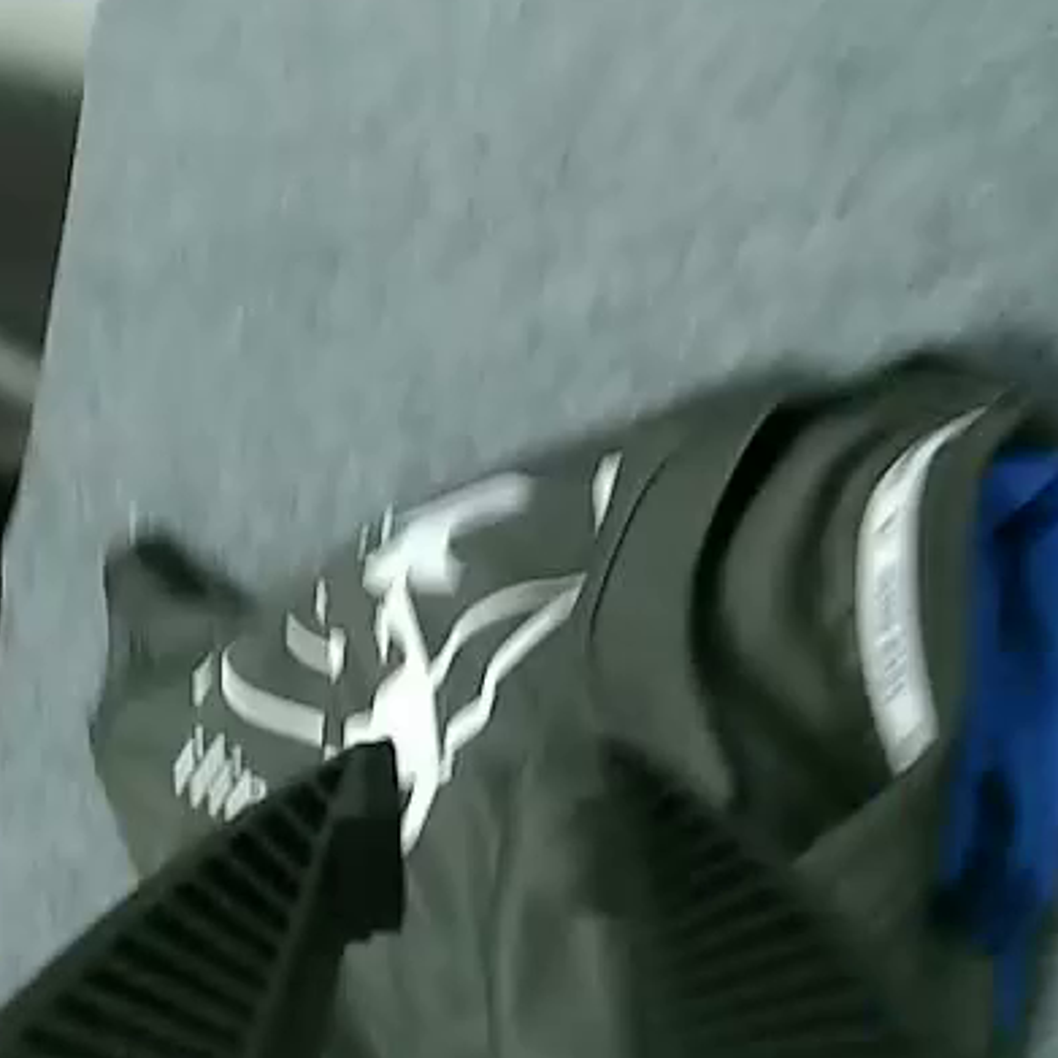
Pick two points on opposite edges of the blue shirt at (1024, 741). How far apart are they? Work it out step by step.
Physical span ≈ 11.6 cm
Endpoints: (993, 1024), (1057, 449)
Span in the image = √((1057 − 993)² + (1024 − 449)²) = 579 px
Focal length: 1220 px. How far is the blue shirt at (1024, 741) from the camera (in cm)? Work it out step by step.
Distance from the camera = focal length × physical span ÷ span in the image = 1220 × 11.6 ÷ 579 = 24.4 cm
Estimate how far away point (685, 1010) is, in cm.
8.9
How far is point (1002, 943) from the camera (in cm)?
24.8
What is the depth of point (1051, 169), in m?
0.286
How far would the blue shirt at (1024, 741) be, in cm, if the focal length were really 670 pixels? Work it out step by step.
Distance from the camera = focal length × physical span ÷ span in the image = 670 × 11.6 ÷ 579 = 13.4 cm
